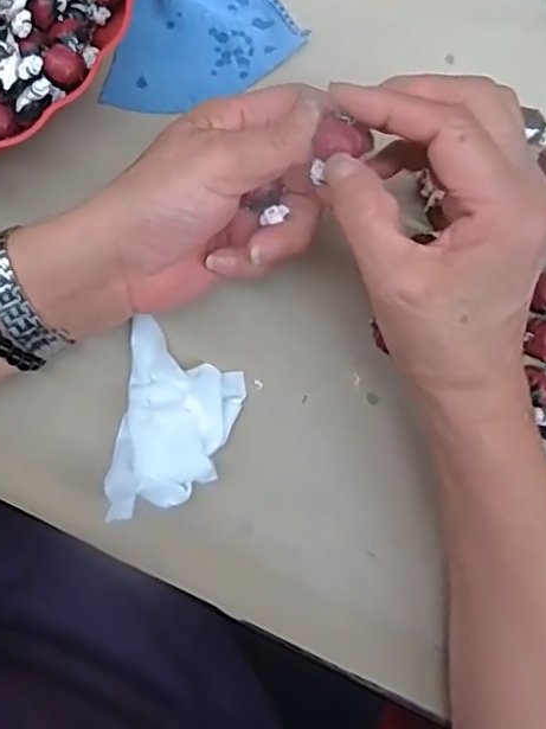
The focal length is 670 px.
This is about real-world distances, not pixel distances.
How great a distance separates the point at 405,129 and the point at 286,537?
192 mm

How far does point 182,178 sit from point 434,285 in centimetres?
10.0

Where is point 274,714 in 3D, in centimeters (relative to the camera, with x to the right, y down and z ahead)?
(-0.5, 17.5, 41.0)

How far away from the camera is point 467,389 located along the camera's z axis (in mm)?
278

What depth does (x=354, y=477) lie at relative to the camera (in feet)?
1.127

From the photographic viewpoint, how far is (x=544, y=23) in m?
0.367

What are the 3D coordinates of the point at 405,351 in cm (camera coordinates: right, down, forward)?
(4.8, -0.7, 26.9)

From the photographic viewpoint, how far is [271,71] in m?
0.333

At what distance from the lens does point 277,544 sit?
0.341 meters

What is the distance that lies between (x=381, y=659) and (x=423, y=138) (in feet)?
0.778

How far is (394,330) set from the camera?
0.865ft

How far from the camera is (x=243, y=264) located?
0.295 meters

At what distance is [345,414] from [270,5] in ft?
0.697

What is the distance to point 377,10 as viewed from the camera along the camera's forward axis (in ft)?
1.149

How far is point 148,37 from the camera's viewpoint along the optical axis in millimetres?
323

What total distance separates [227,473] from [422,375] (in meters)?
0.109

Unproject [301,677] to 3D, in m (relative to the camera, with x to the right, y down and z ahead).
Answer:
(0.010, 0.166, 0.432)
